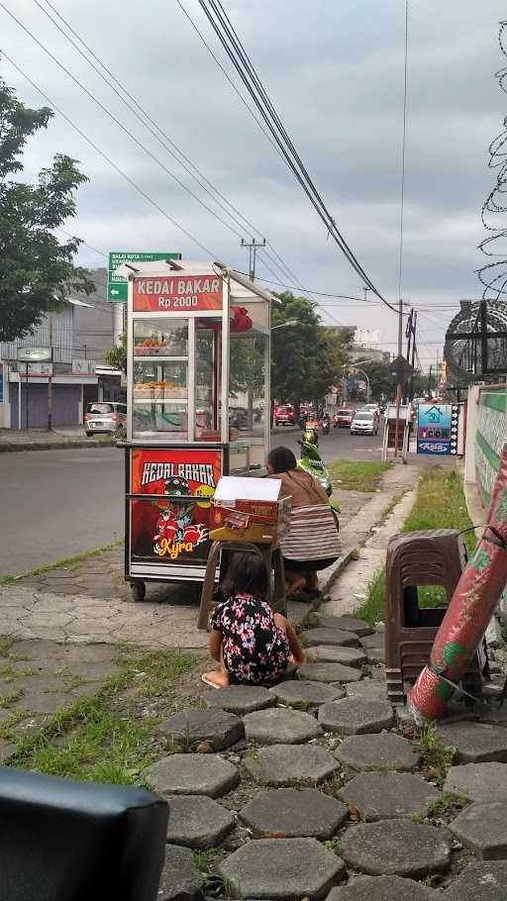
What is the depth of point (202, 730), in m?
3.885
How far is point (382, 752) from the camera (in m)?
3.650
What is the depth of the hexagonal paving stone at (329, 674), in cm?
478.5
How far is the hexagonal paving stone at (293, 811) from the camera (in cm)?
310.7
